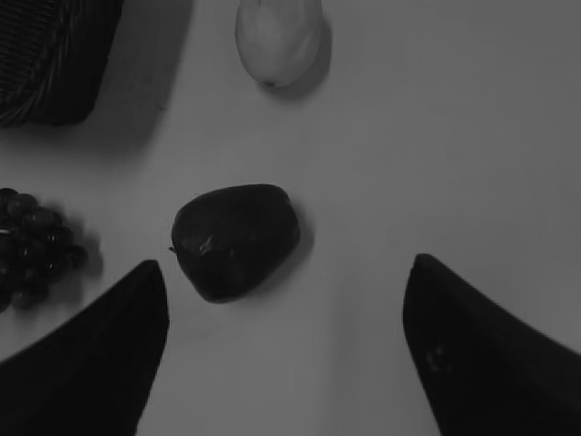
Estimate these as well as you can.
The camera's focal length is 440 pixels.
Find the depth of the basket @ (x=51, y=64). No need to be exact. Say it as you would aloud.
eleven inches
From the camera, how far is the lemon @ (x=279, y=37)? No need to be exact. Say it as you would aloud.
eleven inches
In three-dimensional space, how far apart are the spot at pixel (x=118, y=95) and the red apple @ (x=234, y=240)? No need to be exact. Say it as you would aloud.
seven inches
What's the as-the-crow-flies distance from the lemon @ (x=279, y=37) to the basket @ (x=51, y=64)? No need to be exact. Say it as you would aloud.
six inches
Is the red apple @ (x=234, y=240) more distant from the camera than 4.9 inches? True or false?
true
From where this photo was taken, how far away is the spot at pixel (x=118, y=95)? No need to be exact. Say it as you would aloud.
fourteen inches
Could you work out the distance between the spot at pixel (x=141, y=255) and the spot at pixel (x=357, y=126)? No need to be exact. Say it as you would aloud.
seven inches
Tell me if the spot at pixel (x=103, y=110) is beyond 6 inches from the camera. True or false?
true
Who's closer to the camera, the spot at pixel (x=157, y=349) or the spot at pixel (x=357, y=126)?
the spot at pixel (x=157, y=349)
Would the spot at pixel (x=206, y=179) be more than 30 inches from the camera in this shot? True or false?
false
